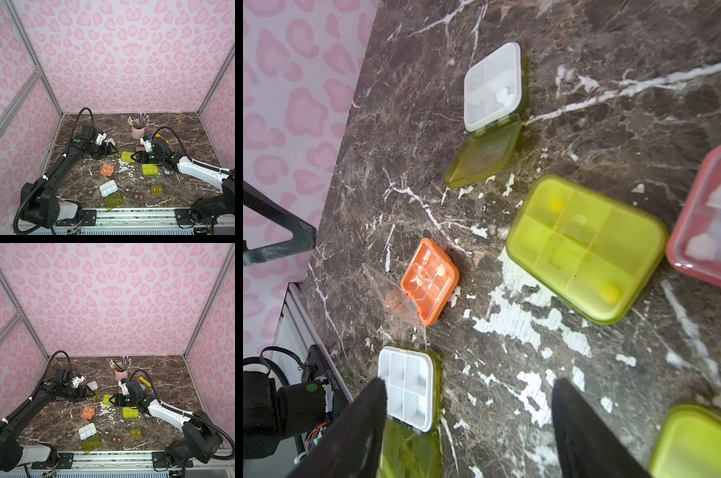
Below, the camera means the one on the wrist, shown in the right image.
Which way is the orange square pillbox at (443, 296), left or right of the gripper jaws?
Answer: Left.
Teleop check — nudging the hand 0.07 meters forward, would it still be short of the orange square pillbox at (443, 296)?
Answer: yes
